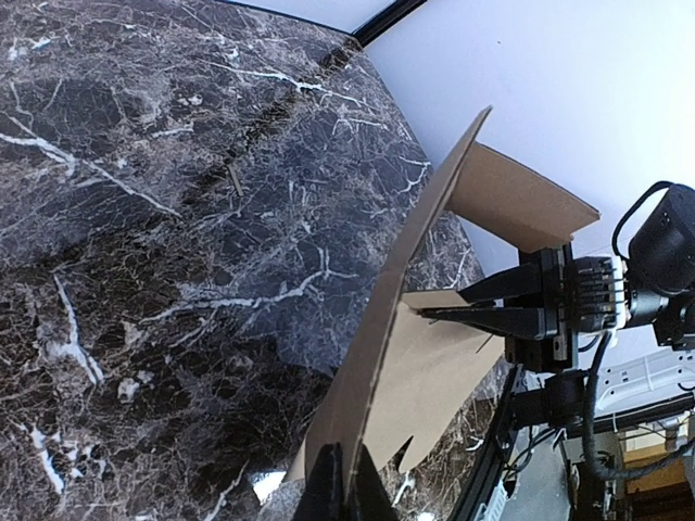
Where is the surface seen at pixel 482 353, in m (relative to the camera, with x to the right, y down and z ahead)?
(0.134, 0.084, 0.321)

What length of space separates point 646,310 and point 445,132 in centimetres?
56.9

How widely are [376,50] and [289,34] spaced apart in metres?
0.32

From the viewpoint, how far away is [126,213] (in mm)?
232

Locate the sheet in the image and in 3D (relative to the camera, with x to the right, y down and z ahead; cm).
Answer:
(407, 315), at (4.6, 3.6, 24.5)

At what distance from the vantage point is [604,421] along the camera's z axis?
650 millimetres

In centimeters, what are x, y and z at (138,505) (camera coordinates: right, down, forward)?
(-12.1, 14.7, 16.9)

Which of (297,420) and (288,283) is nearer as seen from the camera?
(297,420)

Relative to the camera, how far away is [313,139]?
421 mm

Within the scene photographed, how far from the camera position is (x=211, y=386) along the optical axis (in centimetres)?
23.7

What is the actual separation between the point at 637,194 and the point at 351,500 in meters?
0.73

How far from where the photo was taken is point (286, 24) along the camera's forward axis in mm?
478

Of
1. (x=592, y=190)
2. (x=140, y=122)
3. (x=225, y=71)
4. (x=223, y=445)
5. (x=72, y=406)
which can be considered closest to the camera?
(x=72, y=406)

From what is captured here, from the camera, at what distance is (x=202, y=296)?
10.15 inches

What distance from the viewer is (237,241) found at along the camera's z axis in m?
0.30

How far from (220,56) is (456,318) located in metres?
0.35

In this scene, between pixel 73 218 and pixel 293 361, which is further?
pixel 293 361

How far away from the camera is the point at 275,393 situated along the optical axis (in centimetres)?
27.3
